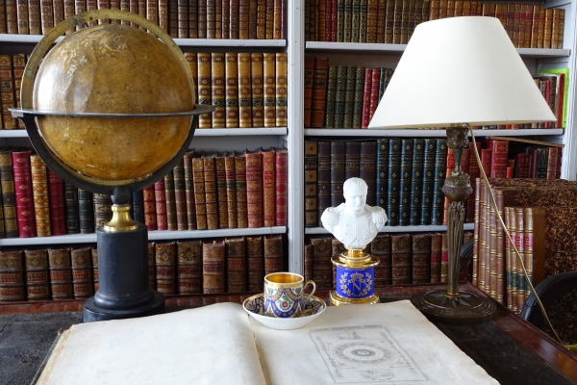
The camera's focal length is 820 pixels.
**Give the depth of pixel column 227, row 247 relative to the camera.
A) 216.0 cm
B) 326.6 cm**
A) 216.0 cm

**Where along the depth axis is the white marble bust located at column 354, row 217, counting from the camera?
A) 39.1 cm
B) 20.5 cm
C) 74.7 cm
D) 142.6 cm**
D) 142.6 cm

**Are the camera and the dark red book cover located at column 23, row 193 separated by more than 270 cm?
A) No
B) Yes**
A) No

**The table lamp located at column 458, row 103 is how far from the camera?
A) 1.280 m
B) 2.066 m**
A) 1.280 m

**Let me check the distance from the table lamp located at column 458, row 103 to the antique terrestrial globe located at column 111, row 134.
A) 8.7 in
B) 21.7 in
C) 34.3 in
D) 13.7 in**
B) 21.7 in

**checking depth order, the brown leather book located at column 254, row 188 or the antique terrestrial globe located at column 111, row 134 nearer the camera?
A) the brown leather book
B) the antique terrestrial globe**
B) the antique terrestrial globe

